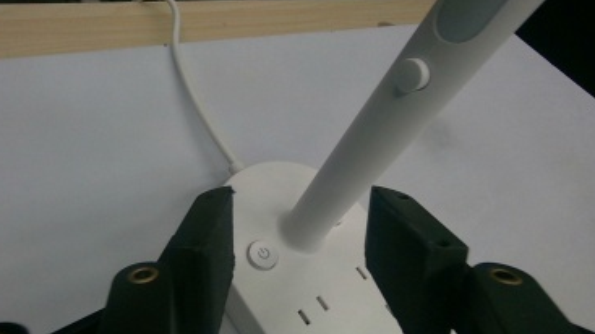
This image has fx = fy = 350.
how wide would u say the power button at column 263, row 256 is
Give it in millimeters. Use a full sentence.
From the image, the width of the power button at column 263, row 256 is estimated at 16 millimeters.
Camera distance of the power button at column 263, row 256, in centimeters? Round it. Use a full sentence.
The distance from the camera to the power button at column 263, row 256 is 18 centimeters.
